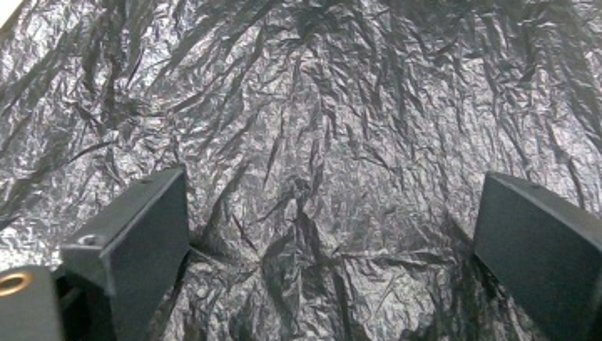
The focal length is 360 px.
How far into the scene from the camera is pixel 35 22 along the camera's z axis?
16.0 centimetres

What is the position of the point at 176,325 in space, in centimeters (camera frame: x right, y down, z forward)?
(-3.3, 4.1, 9.6)

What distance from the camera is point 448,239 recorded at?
12.3 cm

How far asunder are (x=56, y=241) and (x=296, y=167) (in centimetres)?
8.1

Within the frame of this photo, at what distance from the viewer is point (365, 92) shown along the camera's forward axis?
153mm

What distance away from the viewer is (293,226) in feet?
0.421

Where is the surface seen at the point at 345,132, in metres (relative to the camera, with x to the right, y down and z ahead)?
(0.018, -0.015, 0.145)

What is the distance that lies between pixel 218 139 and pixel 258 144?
0.016m

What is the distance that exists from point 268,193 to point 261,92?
45 mm

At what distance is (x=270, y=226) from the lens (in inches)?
5.05

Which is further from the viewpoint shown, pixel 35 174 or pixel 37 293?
pixel 35 174

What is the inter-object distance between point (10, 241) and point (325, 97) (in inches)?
4.91

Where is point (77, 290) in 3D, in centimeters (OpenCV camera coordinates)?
(-3.9, 2.1, 6.2)

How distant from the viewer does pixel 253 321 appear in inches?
4.46

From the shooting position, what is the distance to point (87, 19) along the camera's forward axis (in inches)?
6.48

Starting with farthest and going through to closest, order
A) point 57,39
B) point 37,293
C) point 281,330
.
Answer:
point 57,39, point 281,330, point 37,293

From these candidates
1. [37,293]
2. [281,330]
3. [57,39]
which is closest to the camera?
[37,293]

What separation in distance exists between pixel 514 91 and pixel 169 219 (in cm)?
14.6

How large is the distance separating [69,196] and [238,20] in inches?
4.12

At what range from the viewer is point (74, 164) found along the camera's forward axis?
0.135 meters

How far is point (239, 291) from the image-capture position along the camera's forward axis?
11.8cm

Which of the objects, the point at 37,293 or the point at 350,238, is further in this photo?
the point at 350,238

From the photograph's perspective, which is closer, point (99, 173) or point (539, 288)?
point (539, 288)
